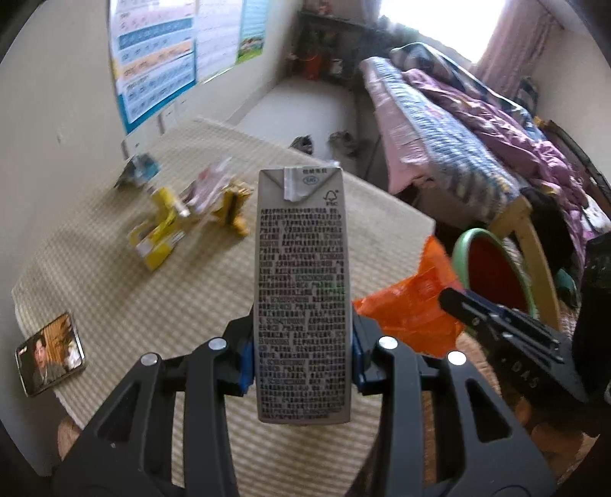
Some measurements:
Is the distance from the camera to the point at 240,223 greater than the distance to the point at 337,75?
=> no
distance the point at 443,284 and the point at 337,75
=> 97.5in
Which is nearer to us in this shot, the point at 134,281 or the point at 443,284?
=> the point at 443,284
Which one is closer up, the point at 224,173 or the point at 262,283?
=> the point at 262,283
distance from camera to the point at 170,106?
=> 23.7in
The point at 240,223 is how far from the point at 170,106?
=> 25.5in
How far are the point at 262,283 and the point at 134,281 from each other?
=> 9.1in
